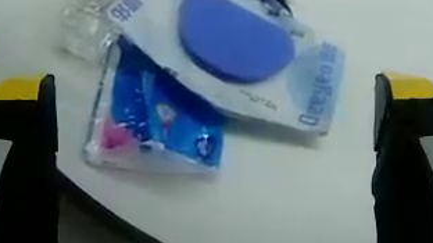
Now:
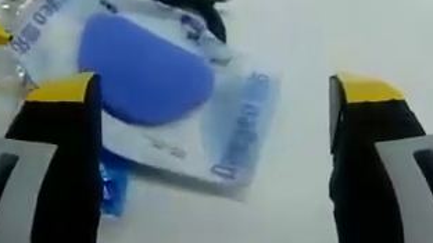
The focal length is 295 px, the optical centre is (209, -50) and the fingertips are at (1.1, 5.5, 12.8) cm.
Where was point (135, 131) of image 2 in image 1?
[233, 88]
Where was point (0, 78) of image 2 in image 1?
[79, 49]
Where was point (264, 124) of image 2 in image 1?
[336, 82]
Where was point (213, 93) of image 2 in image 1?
[294, 58]
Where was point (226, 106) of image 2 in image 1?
[306, 68]
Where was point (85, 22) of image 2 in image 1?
out of view
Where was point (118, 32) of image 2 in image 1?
[213, 5]
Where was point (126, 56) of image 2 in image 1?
[222, 25]
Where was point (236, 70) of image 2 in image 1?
[310, 41]
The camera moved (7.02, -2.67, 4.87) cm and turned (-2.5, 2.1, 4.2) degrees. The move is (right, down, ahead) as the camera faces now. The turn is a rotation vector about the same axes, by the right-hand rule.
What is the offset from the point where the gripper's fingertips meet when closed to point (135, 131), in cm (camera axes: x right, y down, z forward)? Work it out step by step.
Match in image 1: (233, 88)
Lens distortion: too large to triangulate
Estimated depth ≈ 17.1 cm
Right of the camera ≈ -5.1 cm
Down from the camera ≈ 12.5 cm
From the fingertips = (right, down, depth) - fingertips = (-5.1, 12.5, 17.1) - (1.1, 5.5, 12.8) = (-6.2, 7.0, 4.3) cm
Would the fingertips close on that exact spot? no
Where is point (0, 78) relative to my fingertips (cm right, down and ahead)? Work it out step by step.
Match in image 1: (79, 49)
Lens distortion: too large to triangulate
Estimated depth ≈ 20.5 cm
Right of the camera ≈ -19.6 cm
Down from the camera ≈ 12.0 cm
From the fingertips = (right, down, depth) - fingertips = (-19.6, 12.0, 20.5) - (1.1, 5.5, 12.8) = (-20.7, 6.5, 7.7) cm
Would the fingertips close on that exact spot? no
